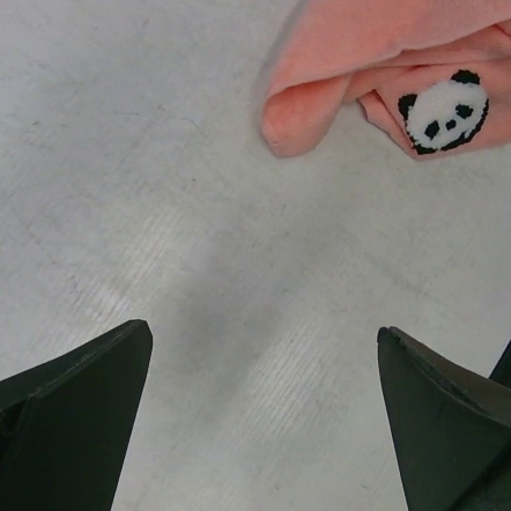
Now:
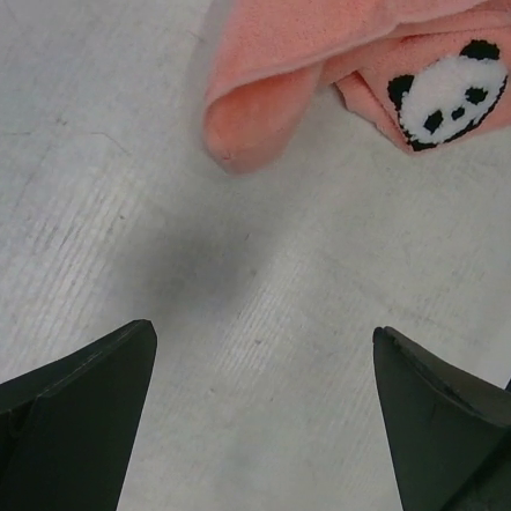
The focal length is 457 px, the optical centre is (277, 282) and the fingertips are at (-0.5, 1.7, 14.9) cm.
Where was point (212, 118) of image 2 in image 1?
[268, 111]
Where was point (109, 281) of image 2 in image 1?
[178, 224]
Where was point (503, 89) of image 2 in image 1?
[486, 111]
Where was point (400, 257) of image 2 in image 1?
[405, 238]
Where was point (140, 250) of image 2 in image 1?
[203, 205]
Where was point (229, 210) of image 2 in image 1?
[273, 185]
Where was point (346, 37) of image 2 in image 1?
[367, 58]
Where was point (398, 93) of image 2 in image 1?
[405, 106]
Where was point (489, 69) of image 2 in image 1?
[472, 92]
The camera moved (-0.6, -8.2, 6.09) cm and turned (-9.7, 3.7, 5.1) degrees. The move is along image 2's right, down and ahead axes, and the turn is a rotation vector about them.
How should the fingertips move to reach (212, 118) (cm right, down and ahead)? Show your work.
Match in image 1: (268, 111)
Lens distortion: small
Corrected for the turn = (268, 111) rotated by (9.7, -3.7, -5.1) degrees = (216, 18)
Disparity in y = 18 − 118 = -100 px
Pixels from centre = 18 − 282 = -264 px
Depth = (focal length × move down − pixels from centre × move ahead) ÷ disparity = (457 × (-8.2) − (-264) × 6.09) ÷ (-100) = (-3747.4 − (-1607.76)) ÷ (-100) = -2139.64 ÷ (-100) = 21.4 cm
Right of the camera = (x − centre x) × depth ÷ focal length = (212 − 277) × 21.4 ÷ 457 = -3.0 cm
Down from the camera = (y − centre y) × depth ÷ focal length = (118 − 282) × 21.4 ÷ 457 = -7.7 cm
Offset = (right, down, depth) − fingertips = (-3.0, -7.7, 21.4) − (-0.5, 1.7, 14.9) = (-2.5, -9.4, 6.5) cm
Between the fingers? no
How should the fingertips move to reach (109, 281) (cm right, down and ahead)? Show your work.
Match in image 1: (178, 224)
Lens distortion: small
Corrected for the turn = (178, 224) rotated by (9.7, -3.7, -5.1) degrees = (134, 152)
Disparity in y = 152 − 281 = -129 px
Pixels from centre = 152 − 282 = -130 px
Depth = (focal length × move down − pixels from centre × move ahead) ÷ disparity = (457 × (-8.2) − (-130) × 6.09) ÷ (-129) = (-3747.4 − (-791.7)) ÷ (-129) = -2955.7 ÷ (-129) = 22.9 cm
Right of the camera = (x − centre x) × depth ÷ focal length = (109 − 277) × 22.9 ÷ 457 = -8.4 cm
Down from the camera = (y − centre y) × depth ÷ focal length = (281 − 282) × 22.9 ÷ 457 = -0.1 cm
Offset = (right, down, depth) − fingertips = (-8.4, -0.1, 22.9) − (-0.5, 1.7, 14.9) = (-7.9, -1.8, 8.0) cm
Between the fingers? no
